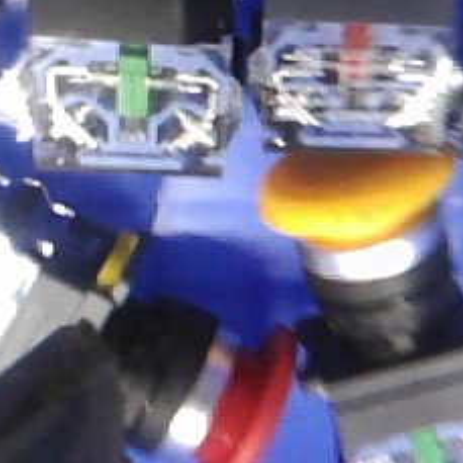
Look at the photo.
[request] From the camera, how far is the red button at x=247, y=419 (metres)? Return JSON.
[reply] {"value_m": 0.184}
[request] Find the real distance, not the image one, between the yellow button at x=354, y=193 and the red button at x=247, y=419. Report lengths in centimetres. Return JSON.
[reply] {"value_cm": 4.9}
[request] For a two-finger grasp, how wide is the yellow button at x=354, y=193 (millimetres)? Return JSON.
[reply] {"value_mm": 17}
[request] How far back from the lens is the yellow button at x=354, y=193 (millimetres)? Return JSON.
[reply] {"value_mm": 168}
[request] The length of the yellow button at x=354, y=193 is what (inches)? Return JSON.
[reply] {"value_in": 1.2}
